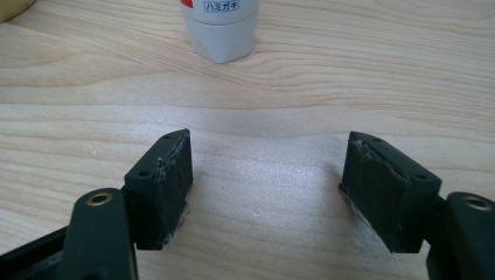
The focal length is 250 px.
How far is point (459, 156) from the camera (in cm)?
11.2
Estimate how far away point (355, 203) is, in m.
0.097
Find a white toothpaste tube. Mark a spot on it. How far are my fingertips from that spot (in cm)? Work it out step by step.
Where the fingertips would meet: pixel (267, 154), depth ≈ 11.2 cm
White toothpaste tube: pixel (221, 20), depth ≈ 11.3 cm
Ahead = object depth - fingertip depth = 11.3 - 11.2 = 0.1 cm
Right of the fingertips ≈ -2.0 cm
Down from the fingertips ≈ -6.0 cm
Straight-line distance = √(ahead² + right² + down²) = √(0.1² + (-2.0)² + (-6.0)²) = 6.3 cm
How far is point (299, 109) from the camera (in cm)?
12.4
